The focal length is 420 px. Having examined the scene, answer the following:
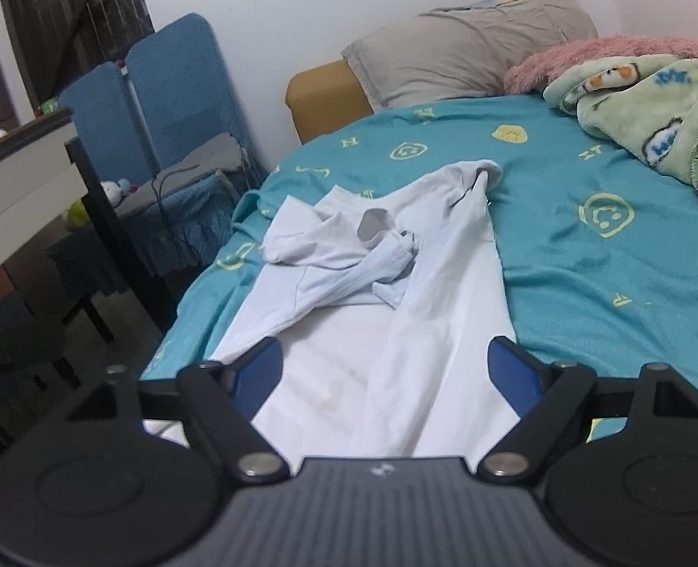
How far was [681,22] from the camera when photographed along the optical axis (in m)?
0.644

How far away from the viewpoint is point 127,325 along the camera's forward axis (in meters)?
1.492

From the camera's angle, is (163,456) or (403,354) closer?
(163,456)

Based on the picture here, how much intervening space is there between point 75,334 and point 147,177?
2.618ft

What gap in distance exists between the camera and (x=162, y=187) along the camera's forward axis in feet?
3.699

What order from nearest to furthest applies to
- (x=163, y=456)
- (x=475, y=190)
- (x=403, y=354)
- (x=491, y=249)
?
(x=163, y=456)
(x=403, y=354)
(x=491, y=249)
(x=475, y=190)

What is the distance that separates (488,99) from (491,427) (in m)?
0.857

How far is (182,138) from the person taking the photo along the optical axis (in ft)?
4.489

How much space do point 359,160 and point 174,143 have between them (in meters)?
0.909

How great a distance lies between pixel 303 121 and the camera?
3.868 feet

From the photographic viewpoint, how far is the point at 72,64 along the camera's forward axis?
139.1 cm

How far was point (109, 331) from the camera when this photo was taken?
1.457m

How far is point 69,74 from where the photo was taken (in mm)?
1420

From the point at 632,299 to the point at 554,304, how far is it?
0.075 m

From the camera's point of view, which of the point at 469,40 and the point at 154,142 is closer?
the point at 469,40

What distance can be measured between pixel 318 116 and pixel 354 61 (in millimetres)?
192

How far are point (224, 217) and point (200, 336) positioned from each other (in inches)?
27.40

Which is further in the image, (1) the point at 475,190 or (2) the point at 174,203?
(2) the point at 174,203

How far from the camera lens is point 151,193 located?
3.696 ft

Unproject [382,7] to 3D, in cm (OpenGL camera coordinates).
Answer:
(8.8, 83.2, -106.9)

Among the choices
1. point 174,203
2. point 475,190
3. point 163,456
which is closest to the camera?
point 163,456

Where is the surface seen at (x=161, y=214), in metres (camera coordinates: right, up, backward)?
(-0.530, 0.181, -1.087)

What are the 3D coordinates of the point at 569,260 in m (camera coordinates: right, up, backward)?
(0.217, 0.020, -0.375)
